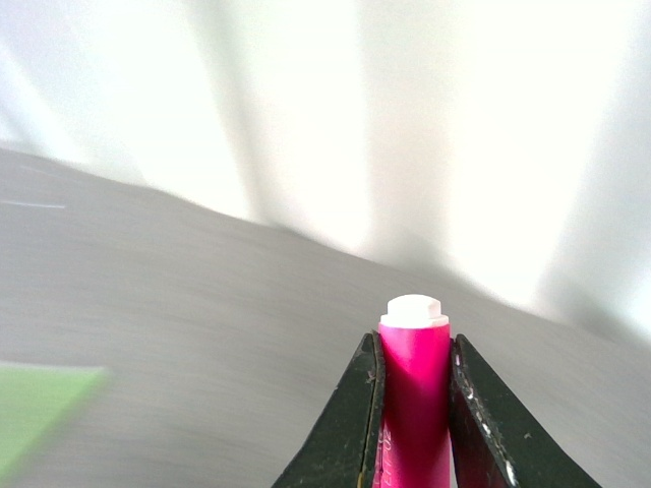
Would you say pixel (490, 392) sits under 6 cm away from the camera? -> no
